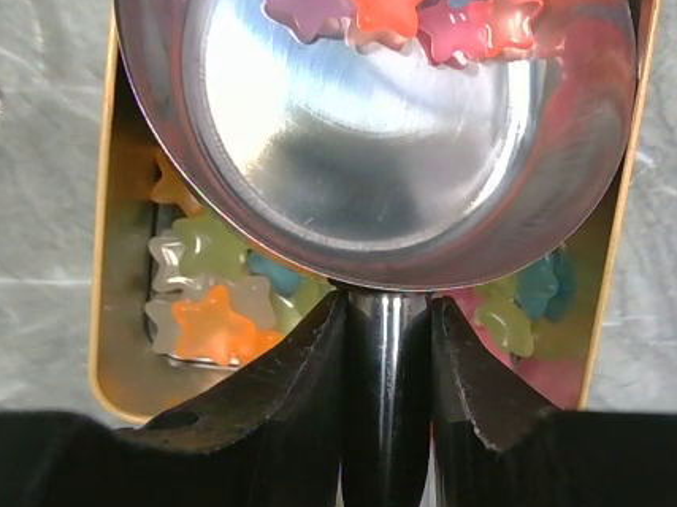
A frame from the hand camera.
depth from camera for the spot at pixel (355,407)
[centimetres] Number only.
12.7
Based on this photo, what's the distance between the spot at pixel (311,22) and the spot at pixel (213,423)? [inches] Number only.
4.2
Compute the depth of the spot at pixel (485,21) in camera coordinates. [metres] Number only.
0.149
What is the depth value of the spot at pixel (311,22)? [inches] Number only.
5.9
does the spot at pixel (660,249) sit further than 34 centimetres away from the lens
No
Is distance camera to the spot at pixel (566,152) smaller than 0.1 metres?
No
